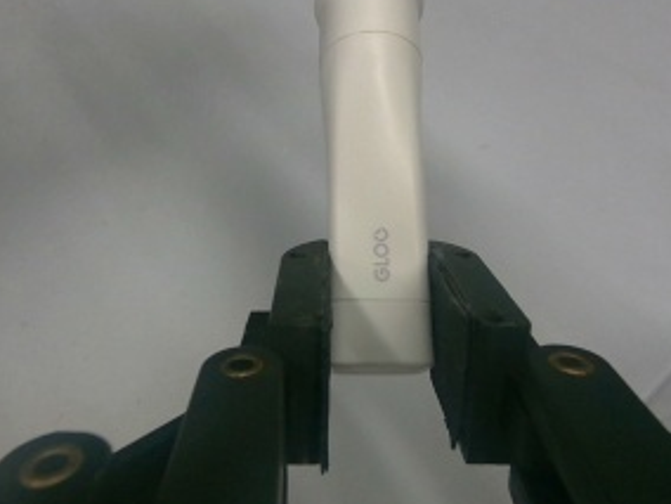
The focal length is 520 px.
In this photo, does the white glue stick located at [374, 173] lie less than 2 inches from the point the shot was taken from? Return JSON.
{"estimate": false}
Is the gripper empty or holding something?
Holding something
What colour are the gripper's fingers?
The gripper's fingers are a dark, blackish green.
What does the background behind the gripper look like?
A plain, pale grey surface
